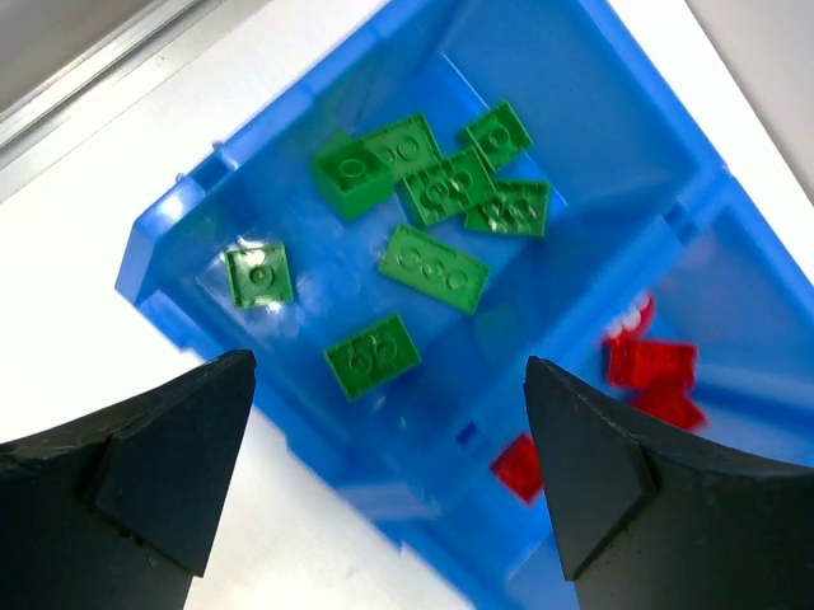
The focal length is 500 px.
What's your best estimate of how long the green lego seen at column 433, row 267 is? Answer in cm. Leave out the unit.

6.4

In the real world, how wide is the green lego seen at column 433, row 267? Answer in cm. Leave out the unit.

3.2

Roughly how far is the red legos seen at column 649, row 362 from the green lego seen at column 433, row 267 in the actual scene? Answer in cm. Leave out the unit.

15.8

